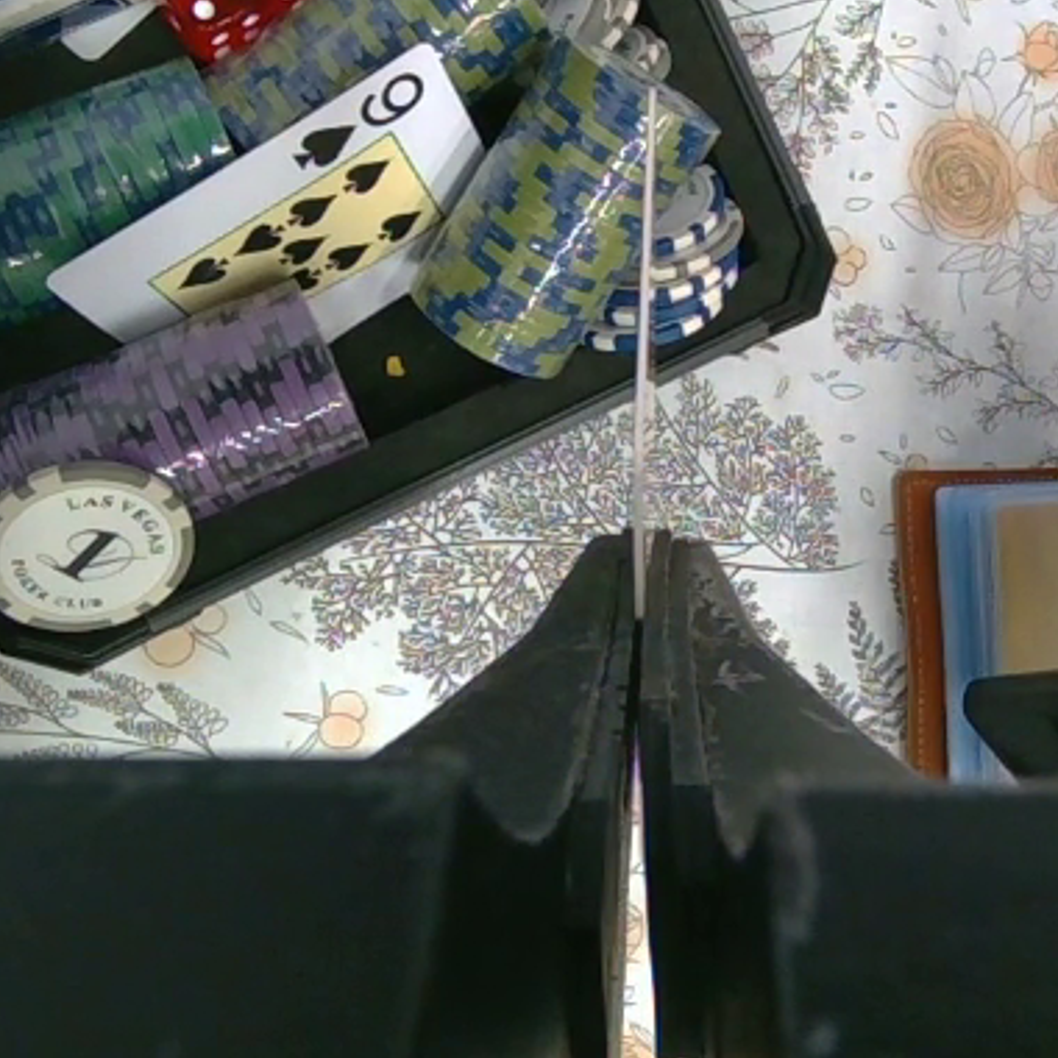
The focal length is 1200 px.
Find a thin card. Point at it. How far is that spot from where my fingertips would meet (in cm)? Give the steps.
Where the fingertips would meet: pixel (650, 564), depth ≈ 14.9 cm
Thin card: pixel (313, 212), depth ≈ 25.0 cm
Ahead = object depth − fingertip depth = 25.0 − 14.9 = 10.1 cm
Right of the fingertips ≈ -7.2 cm
Down from the fingertips ≈ -6.1 cm
Straight-line distance = √(ahead² + right² + down²) = √(10.1² + (-7.2)² + (-6.1)²) = 13.8 cm
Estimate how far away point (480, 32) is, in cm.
24.7
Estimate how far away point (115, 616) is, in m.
0.241
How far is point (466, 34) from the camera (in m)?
0.246
